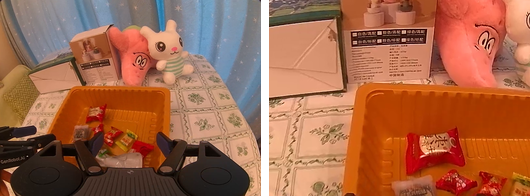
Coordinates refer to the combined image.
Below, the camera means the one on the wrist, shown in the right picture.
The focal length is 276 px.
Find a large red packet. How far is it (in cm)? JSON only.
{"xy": [435, 151], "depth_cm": 29.9}
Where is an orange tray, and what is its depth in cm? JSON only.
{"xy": [365, 135], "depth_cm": 27.2}
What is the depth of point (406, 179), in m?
0.307
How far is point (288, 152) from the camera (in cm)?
32.1
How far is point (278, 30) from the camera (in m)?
0.314
